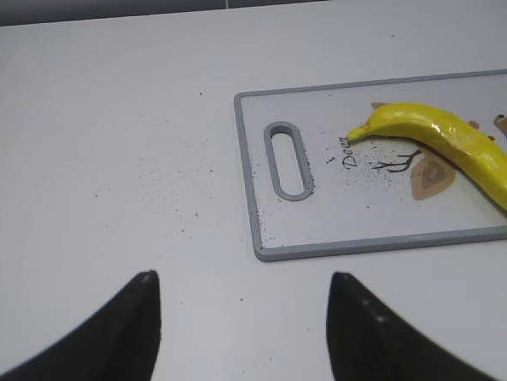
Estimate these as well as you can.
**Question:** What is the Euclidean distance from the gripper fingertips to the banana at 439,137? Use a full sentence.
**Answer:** The banana at 439,137 is located 373 mm from the end effector's fingertips.

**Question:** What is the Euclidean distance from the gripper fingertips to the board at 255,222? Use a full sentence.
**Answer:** The board at 255,222 is located 275 mm from the end effector's fingertips.

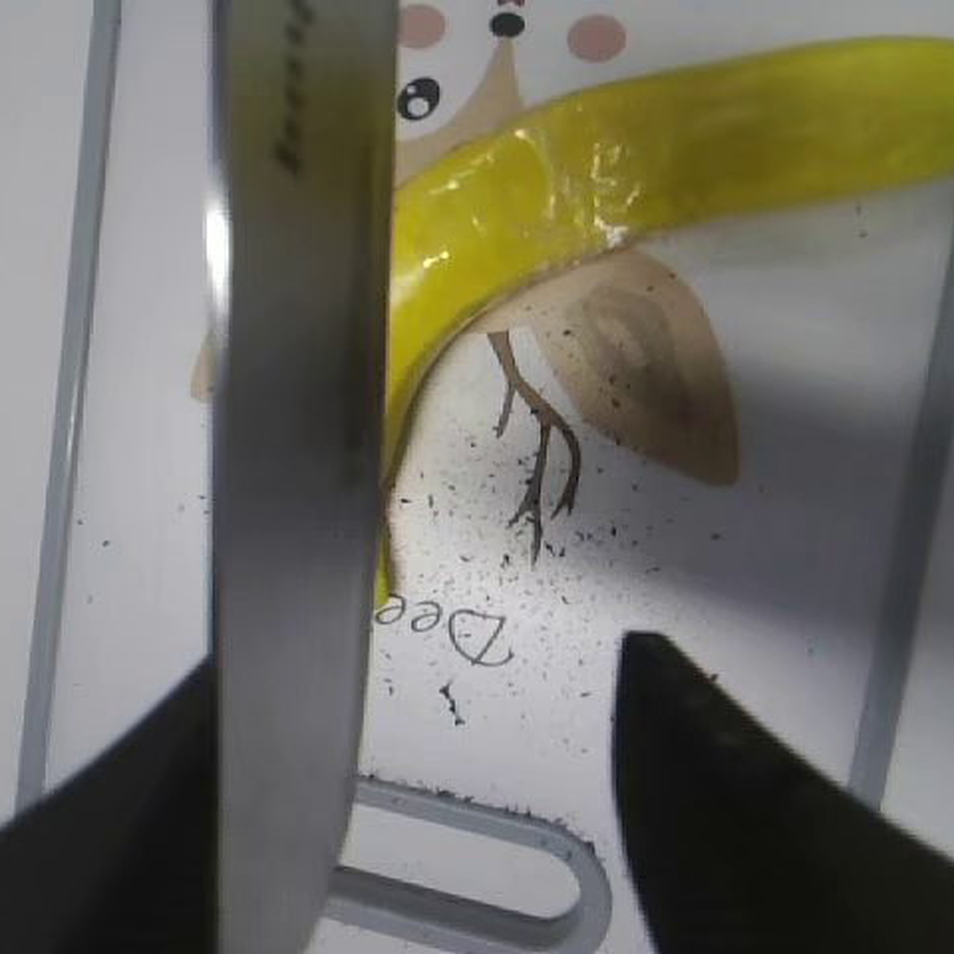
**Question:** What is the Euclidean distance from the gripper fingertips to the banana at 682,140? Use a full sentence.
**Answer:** The banana at 682,140 is located 133 mm from the end effector's fingertips.

